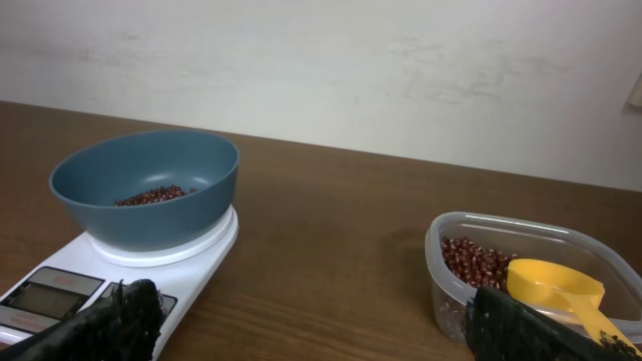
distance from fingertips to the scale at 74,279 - 299 millimeters.
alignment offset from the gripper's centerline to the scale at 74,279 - Left: 220 millimeters, down: 131 millimeters.
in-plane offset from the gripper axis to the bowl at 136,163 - Left: 215 millimeters, down: 70 millimeters.
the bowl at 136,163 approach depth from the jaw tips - 281 millimeters.
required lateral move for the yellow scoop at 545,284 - Right.
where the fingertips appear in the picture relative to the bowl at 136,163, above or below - Below.
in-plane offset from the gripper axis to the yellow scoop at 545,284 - Right: 176 millimeters, down: 108 millimeters.
